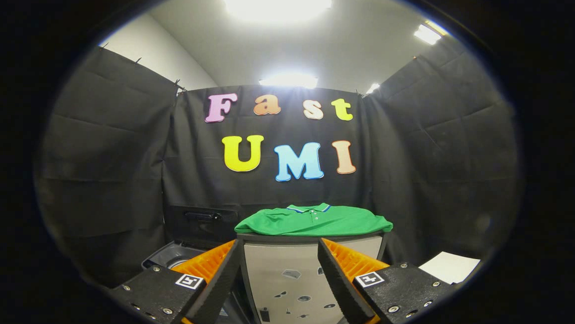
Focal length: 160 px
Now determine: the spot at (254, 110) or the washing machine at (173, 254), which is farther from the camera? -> spot at (254, 110)
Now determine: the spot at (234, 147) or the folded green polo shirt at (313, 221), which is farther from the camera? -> spot at (234, 147)
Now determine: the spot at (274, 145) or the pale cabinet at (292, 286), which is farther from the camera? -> spot at (274, 145)
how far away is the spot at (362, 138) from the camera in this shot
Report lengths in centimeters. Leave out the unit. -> 123.2
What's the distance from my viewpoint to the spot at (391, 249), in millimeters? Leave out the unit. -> 787
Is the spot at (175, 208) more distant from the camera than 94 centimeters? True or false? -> false
